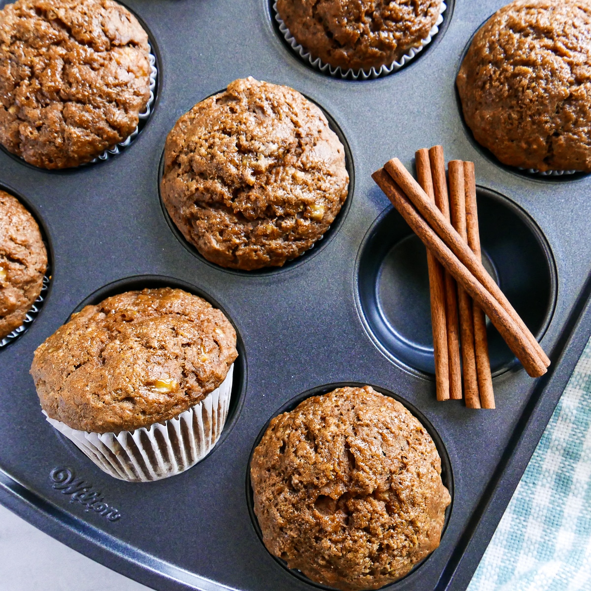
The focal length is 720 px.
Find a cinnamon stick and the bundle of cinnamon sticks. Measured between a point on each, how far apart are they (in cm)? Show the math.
Cinnamon stick: at (436, 290), depth ≈ 24.7 cm
Bundle of cinnamon sticks: at (462, 268), depth ≈ 24.0 cm
Difference across the image ≈ 1.0 cm
Depth difference = 24.7 - 24.0 = 0.7 cm
Distance = sqrt(difference across the image^2 + depth difference^2) = sqrt(1.0^2 + 0.7^2) = 1.2 cm
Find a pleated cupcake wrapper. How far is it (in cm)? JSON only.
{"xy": [156, 440], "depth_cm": 23.0}
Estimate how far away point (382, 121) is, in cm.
24.8
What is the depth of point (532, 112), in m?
0.236
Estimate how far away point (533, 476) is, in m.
0.273
